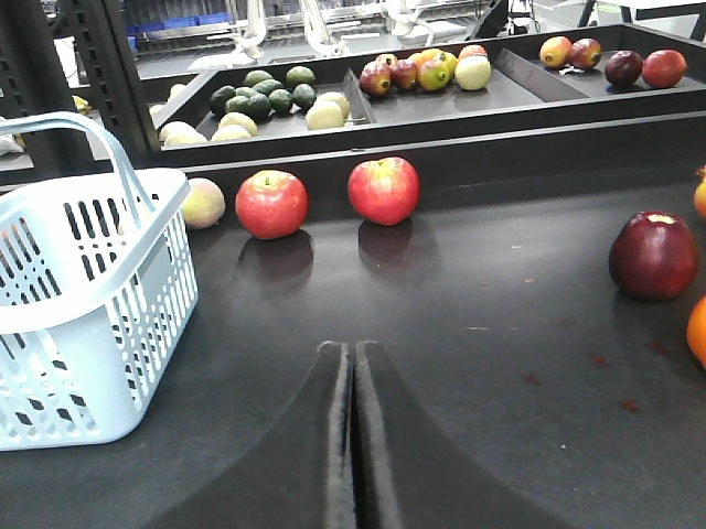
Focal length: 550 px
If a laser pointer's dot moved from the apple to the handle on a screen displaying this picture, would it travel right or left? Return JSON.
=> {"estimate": "left"}
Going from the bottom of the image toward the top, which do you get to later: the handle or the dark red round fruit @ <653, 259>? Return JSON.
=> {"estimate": "the handle"}
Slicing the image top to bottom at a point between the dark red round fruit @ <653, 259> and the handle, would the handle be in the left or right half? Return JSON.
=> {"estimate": "left"}
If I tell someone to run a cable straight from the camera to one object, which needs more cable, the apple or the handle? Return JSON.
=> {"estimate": "the apple"}
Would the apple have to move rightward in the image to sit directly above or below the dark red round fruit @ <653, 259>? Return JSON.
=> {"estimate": "yes"}
